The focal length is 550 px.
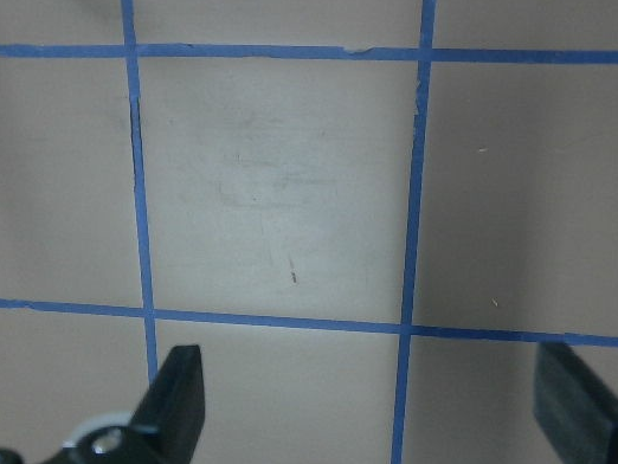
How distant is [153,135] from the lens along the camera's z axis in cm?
47.6

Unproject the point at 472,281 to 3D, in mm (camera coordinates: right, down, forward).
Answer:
(142, 43, 477)

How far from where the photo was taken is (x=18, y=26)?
0.464m

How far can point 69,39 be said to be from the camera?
18.17 inches

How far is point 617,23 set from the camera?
0.401 metres

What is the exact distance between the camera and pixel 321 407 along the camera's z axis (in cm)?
53.5

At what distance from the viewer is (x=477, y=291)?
479 millimetres

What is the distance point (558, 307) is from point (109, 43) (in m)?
0.439

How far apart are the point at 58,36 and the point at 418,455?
1.629ft

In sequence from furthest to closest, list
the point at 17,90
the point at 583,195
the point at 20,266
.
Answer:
the point at 20,266
the point at 17,90
the point at 583,195

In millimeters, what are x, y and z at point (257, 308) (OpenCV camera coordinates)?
(-47, 70, 512)

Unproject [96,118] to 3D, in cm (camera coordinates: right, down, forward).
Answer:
(-18.2, -9.7, 47.9)

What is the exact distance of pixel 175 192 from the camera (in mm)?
489

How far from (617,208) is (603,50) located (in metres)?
0.127

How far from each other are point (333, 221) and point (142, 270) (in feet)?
0.602

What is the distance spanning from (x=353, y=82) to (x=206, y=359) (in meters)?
0.292

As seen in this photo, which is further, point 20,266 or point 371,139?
point 20,266

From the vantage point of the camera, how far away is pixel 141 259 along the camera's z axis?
0.513 meters

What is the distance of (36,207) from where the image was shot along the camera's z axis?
1.678 ft

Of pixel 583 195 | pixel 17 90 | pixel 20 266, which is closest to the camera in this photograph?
pixel 583 195

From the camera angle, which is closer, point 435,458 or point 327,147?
point 327,147

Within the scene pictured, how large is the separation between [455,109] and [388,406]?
28.0 centimetres

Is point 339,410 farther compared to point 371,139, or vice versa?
point 339,410
